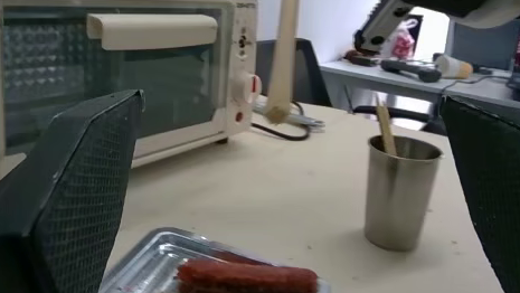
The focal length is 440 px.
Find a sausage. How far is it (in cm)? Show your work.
Position in the image: (204, 277)
Opposite edges: (177, 276), (316, 287)
Span in pixels = √((316 − 177)² + (287 − 276)²) = 139 px
Real span ≈ 9.3 cm
Distance from the camera = focal length × real span ÷ span in pixels = 440 × 9.3 ÷ 139 = 29.4 cm
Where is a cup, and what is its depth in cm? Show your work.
Position in the image: (400, 180)
Opposite edges: (399, 251), (406, 138)
Span in pixels = √((406 − 399)² + (251 − 138)²) = 113 px
Real span ≈ 10.0 cm
Distance from the camera = focal length × real span ÷ span in pixels = 440 × 10.0 ÷ 113 = 38.9 cm
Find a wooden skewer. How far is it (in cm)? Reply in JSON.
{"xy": [283, 57], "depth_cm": 13.2}
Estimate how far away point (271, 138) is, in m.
0.656
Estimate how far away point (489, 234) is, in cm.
8.2
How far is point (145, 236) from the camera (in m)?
0.348
